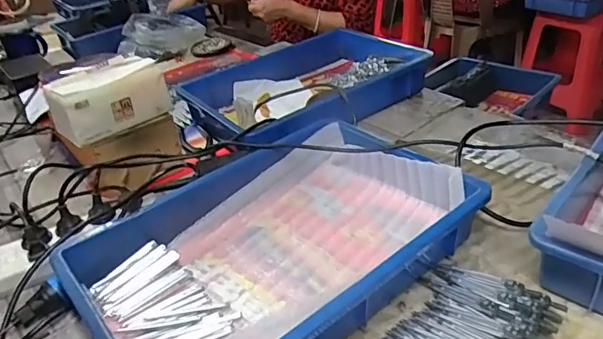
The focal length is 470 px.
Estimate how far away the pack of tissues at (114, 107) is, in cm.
72.0
